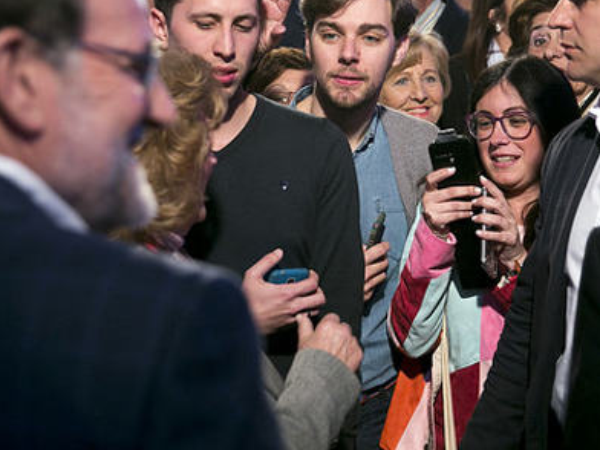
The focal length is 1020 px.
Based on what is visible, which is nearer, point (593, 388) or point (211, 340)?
point (211, 340)

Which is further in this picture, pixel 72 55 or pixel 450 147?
pixel 450 147

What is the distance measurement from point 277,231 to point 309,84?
1.27 meters

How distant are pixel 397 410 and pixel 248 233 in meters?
0.77

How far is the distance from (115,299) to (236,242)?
1.44 metres

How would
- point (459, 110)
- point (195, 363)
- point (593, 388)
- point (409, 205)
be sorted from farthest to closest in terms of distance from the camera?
point (459, 110) > point (409, 205) > point (593, 388) > point (195, 363)

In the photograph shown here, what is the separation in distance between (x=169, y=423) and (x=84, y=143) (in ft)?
1.04

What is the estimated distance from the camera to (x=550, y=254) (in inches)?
90.9

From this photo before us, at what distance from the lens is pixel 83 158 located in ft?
3.65

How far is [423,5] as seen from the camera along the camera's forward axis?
17.3 feet

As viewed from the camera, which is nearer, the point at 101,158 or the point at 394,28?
the point at 101,158

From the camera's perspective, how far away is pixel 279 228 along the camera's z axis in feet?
8.05

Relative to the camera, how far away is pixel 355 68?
3.14 m

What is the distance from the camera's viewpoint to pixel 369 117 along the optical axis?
319 cm

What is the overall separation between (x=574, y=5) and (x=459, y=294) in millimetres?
852

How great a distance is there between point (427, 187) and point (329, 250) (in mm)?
490

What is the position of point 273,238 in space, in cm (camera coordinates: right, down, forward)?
(-6, 3, 245)

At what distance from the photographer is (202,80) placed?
211cm

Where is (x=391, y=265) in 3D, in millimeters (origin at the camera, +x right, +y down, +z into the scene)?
(264, 118, 2957)

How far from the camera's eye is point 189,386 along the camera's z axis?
3.32 ft

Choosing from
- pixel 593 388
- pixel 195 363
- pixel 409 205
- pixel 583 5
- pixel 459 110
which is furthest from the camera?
pixel 459 110

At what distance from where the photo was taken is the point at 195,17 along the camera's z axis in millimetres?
2759

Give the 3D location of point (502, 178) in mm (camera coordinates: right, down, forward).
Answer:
(597, -137, 2985)
